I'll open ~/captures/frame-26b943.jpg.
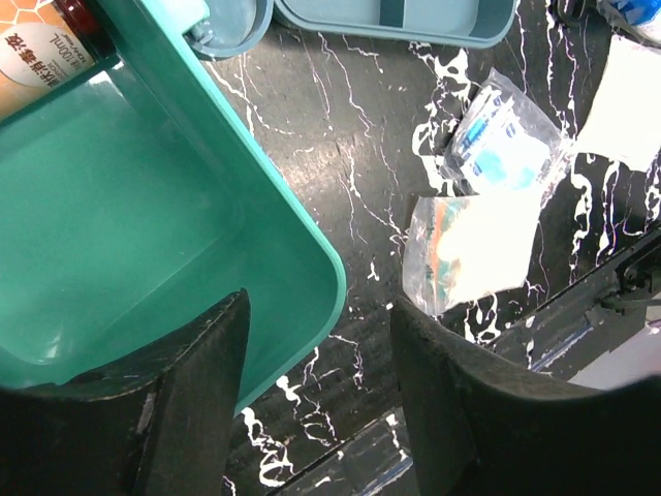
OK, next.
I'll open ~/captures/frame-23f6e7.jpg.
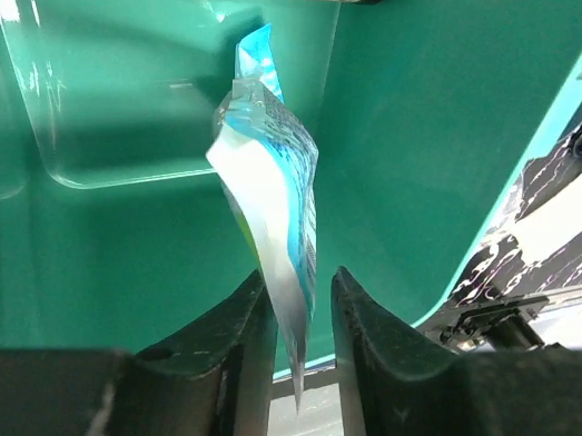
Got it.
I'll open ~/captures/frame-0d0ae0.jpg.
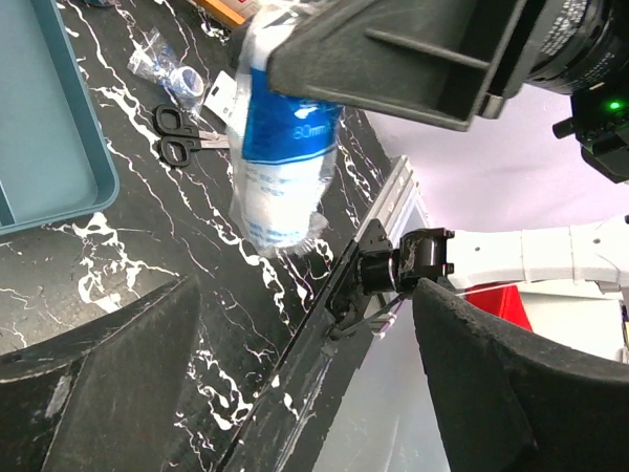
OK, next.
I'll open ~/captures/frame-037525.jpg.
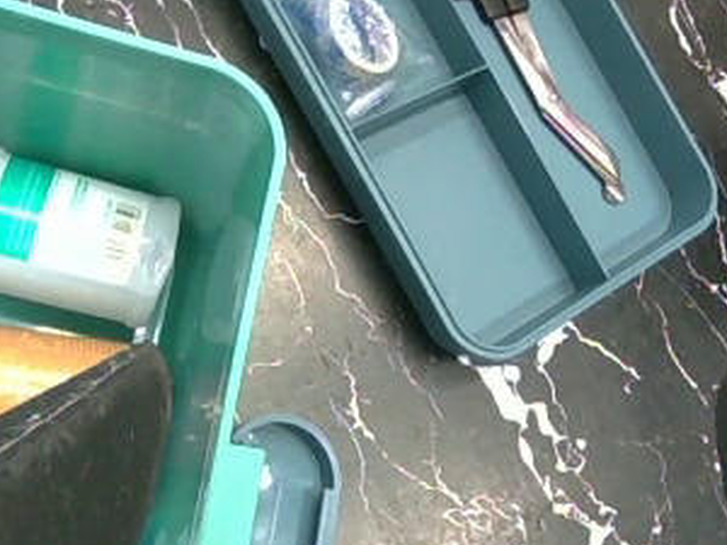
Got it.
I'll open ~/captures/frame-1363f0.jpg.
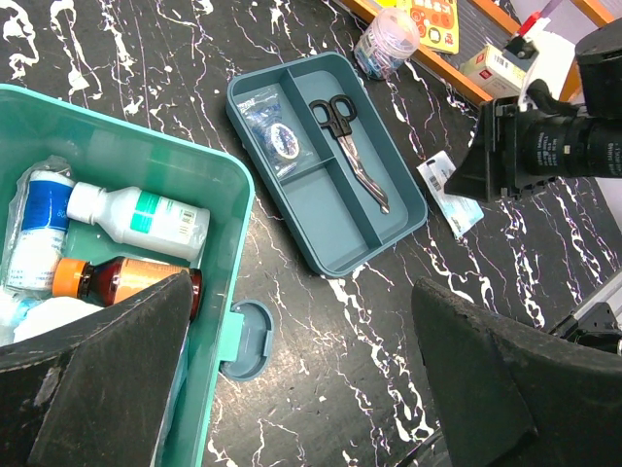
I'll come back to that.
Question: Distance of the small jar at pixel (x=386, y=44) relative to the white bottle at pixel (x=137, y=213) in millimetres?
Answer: 327

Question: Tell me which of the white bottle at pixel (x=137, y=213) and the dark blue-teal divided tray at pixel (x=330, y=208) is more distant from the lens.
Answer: dark blue-teal divided tray

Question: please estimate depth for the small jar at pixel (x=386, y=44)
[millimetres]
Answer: 426

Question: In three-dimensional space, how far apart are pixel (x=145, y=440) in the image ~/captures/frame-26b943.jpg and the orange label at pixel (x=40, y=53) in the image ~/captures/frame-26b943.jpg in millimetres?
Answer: 149

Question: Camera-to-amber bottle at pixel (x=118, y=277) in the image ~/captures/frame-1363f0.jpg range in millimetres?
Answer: 265

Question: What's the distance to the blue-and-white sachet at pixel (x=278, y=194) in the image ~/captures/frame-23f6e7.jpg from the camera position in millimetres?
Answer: 103

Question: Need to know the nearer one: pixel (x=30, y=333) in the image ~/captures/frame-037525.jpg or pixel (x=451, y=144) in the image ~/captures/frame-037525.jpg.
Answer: pixel (x=30, y=333) in the image ~/captures/frame-037525.jpg

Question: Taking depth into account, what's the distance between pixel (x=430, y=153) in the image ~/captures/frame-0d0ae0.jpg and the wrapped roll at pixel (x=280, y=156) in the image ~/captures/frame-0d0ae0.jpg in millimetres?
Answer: 679

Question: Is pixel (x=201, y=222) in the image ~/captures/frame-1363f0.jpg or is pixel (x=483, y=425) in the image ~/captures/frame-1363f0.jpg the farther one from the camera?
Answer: pixel (x=201, y=222) in the image ~/captures/frame-1363f0.jpg

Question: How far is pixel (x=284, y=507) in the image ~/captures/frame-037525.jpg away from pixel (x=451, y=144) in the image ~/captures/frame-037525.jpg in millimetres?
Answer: 204

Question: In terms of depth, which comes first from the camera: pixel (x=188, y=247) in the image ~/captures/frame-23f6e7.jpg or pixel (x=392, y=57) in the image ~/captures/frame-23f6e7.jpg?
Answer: pixel (x=392, y=57) in the image ~/captures/frame-23f6e7.jpg

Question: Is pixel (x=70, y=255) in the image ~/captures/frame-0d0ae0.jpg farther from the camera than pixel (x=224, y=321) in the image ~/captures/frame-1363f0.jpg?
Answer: Yes.

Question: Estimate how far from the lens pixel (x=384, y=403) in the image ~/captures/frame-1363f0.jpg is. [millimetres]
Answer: 382

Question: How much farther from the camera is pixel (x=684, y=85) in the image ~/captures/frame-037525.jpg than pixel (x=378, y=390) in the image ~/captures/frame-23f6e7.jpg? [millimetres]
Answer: 405

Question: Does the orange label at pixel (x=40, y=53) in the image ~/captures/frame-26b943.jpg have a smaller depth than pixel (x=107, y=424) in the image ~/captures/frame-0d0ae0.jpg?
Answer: No.

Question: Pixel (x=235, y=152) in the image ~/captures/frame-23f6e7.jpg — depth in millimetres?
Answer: 94

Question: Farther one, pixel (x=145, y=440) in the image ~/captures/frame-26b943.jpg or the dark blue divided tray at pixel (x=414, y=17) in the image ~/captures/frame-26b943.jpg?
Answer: dark blue divided tray at pixel (x=414, y=17) in the image ~/captures/frame-26b943.jpg

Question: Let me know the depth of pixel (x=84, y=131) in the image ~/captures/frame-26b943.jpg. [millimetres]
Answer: 191

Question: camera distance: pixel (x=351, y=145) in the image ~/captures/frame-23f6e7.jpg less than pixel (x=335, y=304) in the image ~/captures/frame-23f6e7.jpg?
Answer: No.

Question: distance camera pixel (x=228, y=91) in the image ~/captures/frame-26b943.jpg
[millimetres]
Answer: 216

